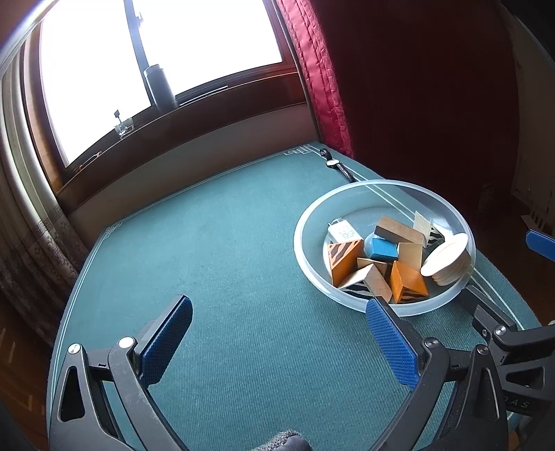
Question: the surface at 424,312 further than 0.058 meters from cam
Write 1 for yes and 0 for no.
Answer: 1

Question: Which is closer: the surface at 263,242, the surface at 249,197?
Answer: The surface at 263,242

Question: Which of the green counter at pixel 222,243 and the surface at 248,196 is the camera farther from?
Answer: The surface at 248,196

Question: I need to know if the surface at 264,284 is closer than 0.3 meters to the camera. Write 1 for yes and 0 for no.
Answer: 1

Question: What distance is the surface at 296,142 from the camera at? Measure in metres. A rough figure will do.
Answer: 0.64 meters

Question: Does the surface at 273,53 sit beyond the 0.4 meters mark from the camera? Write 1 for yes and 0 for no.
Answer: 1

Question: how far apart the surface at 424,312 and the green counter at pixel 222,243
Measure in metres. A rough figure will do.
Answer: 0.29 meters

